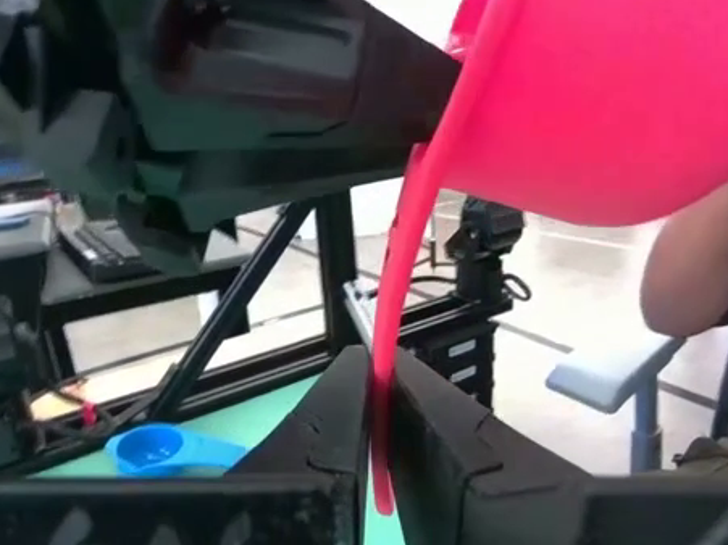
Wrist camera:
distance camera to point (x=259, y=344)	68.2cm
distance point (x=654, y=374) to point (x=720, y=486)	76.3cm
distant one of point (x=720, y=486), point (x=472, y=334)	point (x=472, y=334)
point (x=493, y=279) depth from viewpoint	76.0cm
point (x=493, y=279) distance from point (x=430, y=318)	11.2cm
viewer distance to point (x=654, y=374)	70.3cm
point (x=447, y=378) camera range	72.9cm
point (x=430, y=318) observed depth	72.7cm
